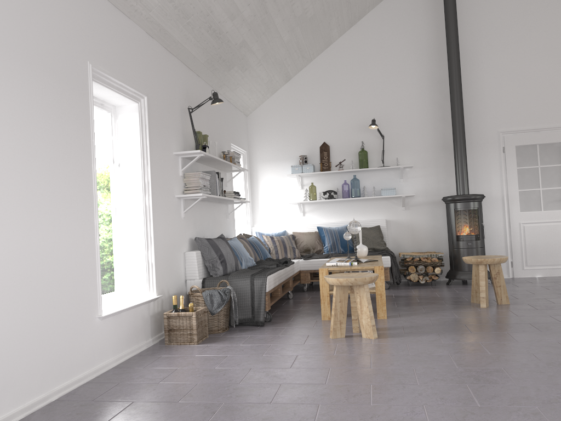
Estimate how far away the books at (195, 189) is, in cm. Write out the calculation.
Endpoints: (184, 188), (210, 188)
Actual size ≈ 26.1 cm
Apparent size = 210 - 184 = 26 px
Focal length ≈ 490 px
Depth = focal length × actual size / apparent size = 490 × 26.1 / 26 = 491.9 cm
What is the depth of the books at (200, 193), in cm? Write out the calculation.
Endpoints: (188, 193), (210, 194)
Actual size ≈ 22.0 cm
Apparent size = √((210 - 188)² + (194 - 193)²) = 22 px
Depth = focal length × actual size / apparent size = 490 × 22.0 / 22 = 490.0 cm
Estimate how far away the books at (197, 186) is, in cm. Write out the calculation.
Endpoints: (185, 188), (209, 187)
Actual size ≈ 25.1 cm
Apparent size = √((209 - 185)² + (188 - 187)²) = 24 px
Depth = focal length × actual size / apparent size = 490 × 25.1 / 24 = 512.5 cm
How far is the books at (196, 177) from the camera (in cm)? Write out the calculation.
Endpoints: (185, 176), (210, 177)
Actual size ≈ 25.9 cm
Apparent size = √((210 - 185)² + (177 - 176)²) = 25 px
Depth = focal length × actual size / apparent size = 490 × 25.9 / 25 = 507.6 cm
